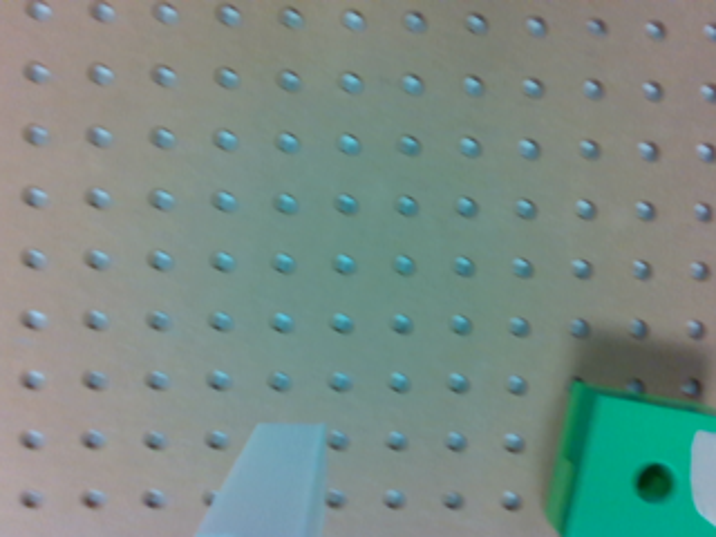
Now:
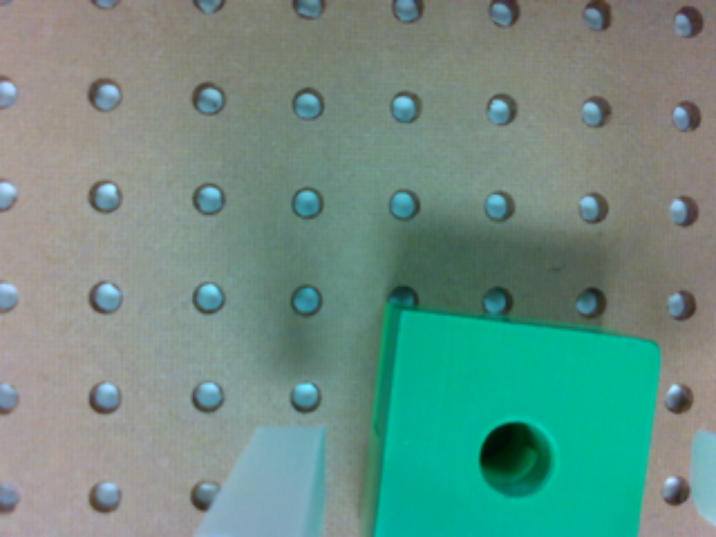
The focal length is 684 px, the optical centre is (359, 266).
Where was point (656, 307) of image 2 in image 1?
out of view
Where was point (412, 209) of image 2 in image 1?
[583, 329]
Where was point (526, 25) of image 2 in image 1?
[659, 218]
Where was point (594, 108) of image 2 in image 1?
[699, 269]
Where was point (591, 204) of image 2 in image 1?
[696, 329]
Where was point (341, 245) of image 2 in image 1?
[539, 351]
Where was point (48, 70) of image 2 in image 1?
[371, 245]
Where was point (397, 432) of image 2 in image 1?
[586, 472]
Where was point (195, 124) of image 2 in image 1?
[455, 277]
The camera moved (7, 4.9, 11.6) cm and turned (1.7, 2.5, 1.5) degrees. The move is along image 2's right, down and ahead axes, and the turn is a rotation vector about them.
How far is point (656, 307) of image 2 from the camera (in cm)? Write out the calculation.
In image 1: out of view, so can't triangulate
Estimated depth: about 18.6 cm
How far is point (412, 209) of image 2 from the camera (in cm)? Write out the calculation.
In image 1: (583, 329)
Lens distortion: small
Corrected for the turn = (583, 329) rotated by (-1.7, -2.5, -1.5) degrees = (553, 343)
Shift in x = 553 - 412 = 141 px
Pixels from centre = 553 - 359 = 194 px
Depth = (focal length * move right - pixels from centre * move ahead) / shift = (684 * 7 - 194 * 11.6) / 141 = (4788 - 2250.4) / 141 = 2537.6 / 141 = 18.0 cm
